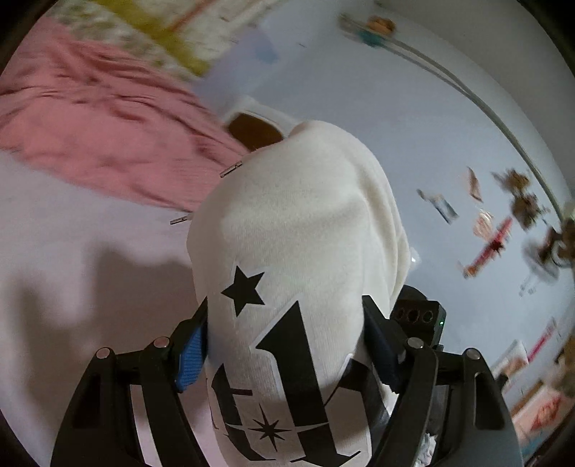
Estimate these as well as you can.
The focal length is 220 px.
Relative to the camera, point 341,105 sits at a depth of 109.3cm.
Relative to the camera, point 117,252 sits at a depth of 29.2cm.
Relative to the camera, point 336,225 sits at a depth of 10.6cm.
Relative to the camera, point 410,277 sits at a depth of 97.4cm.
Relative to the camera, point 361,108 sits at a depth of 106.2cm.
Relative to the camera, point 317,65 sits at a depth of 113.3cm.
